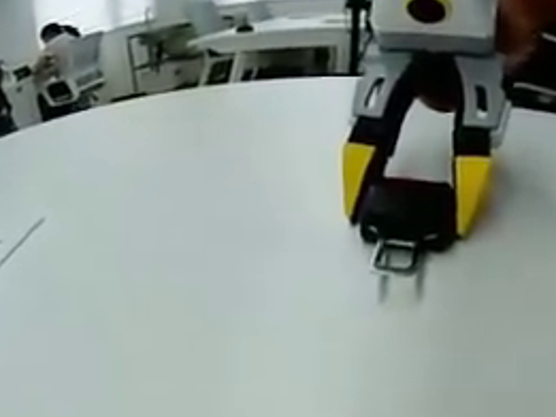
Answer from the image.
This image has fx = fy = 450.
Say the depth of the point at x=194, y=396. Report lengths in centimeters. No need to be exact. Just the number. 17
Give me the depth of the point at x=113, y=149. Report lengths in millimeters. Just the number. 499
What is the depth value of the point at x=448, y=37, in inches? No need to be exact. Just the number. 10
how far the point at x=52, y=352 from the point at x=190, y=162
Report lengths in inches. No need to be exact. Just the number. 9
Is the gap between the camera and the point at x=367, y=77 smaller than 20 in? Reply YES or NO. YES
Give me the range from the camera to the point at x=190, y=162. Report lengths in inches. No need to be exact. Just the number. 16
